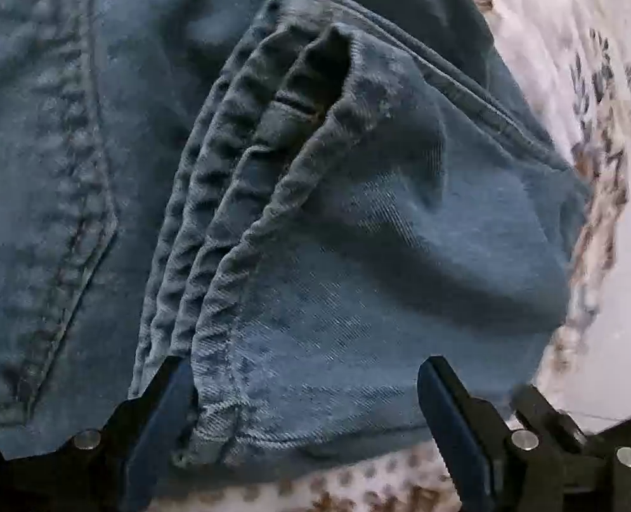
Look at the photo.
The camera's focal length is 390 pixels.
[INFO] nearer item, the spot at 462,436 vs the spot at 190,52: the spot at 462,436
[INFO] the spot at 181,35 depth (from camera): 10.7 cm
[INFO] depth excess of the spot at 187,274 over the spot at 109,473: 5.1 cm
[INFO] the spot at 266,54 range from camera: 10.0 cm
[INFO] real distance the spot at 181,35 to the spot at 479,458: 14.2 cm
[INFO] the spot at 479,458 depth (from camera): 6.6 cm
